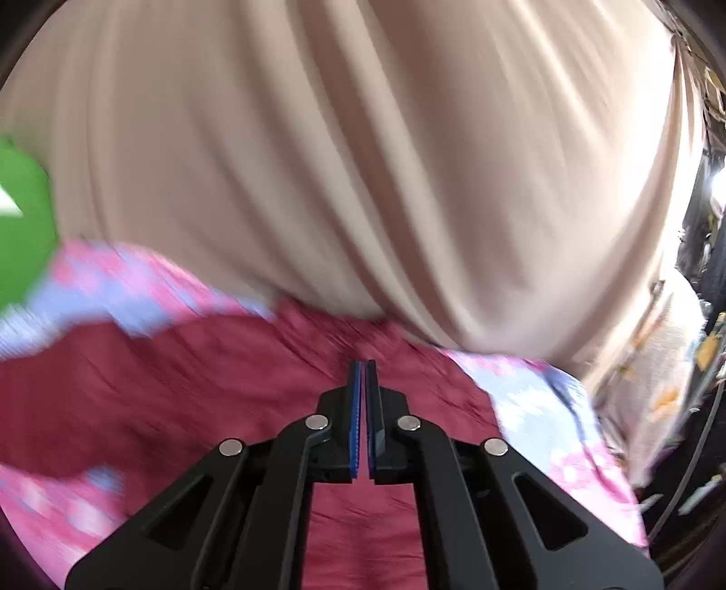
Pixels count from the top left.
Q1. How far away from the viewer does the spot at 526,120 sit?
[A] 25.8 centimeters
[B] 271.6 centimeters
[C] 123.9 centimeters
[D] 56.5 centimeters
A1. A

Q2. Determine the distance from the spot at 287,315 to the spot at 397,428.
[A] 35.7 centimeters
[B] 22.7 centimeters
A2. A

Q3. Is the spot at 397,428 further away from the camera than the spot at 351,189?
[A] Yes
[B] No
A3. B

